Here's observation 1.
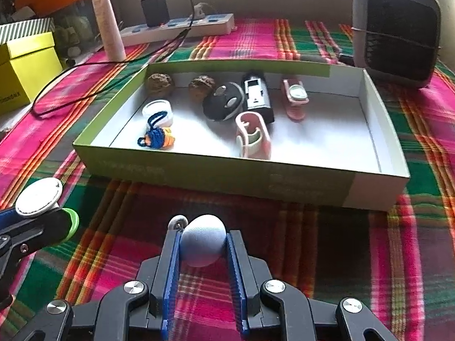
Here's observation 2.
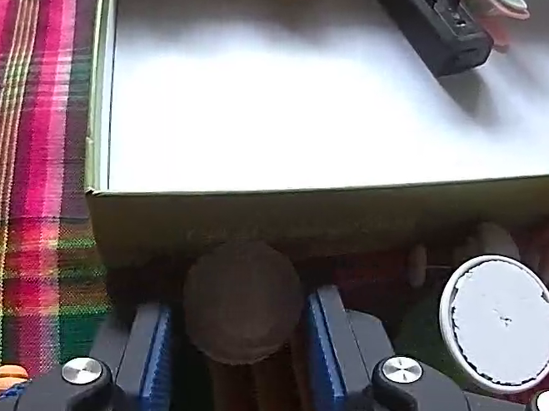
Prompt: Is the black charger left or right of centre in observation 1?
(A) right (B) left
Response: B

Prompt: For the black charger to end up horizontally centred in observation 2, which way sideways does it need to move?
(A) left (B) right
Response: A

